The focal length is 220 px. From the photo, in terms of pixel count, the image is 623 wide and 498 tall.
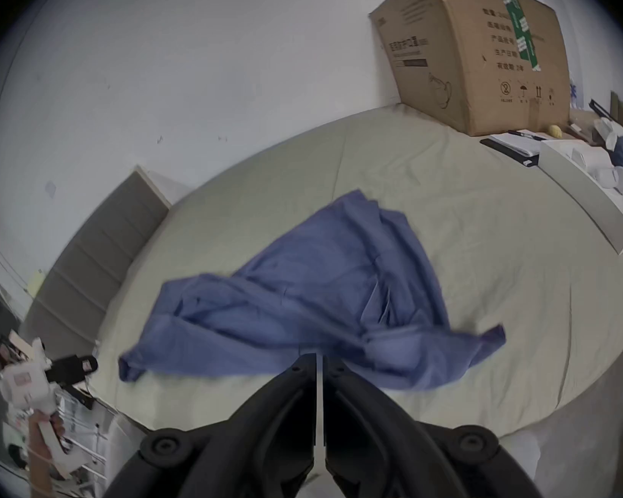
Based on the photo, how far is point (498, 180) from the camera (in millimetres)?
302

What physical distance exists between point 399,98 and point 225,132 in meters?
0.90

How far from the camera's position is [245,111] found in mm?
917

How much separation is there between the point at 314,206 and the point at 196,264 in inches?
12.96

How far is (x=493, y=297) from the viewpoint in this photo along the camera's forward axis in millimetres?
191

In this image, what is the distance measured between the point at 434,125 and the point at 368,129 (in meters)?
0.23

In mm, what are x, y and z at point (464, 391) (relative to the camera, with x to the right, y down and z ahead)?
(151, 136, 144)

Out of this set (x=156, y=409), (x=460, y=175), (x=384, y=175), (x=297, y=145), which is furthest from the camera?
(x=297, y=145)

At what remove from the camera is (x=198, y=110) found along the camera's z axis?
0.88 metres

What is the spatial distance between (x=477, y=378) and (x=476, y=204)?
0.27m

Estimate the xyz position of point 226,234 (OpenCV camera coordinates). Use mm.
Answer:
(-223, -39, 537)

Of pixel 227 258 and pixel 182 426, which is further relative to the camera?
pixel 227 258

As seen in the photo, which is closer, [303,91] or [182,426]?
[182,426]

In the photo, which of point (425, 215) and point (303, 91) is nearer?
point (425, 215)

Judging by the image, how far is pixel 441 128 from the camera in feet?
1.71

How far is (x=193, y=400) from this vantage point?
24.3 cm

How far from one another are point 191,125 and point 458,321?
131.7 centimetres

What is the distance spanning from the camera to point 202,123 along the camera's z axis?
3.047 feet

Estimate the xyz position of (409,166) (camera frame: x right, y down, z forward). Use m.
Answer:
(0.215, -0.187, 0.429)

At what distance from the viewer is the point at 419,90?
0.63 meters

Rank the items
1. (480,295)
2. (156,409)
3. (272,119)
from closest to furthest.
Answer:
(480,295), (156,409), (272,119)

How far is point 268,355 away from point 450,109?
0.78 metres

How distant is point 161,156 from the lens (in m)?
1.02
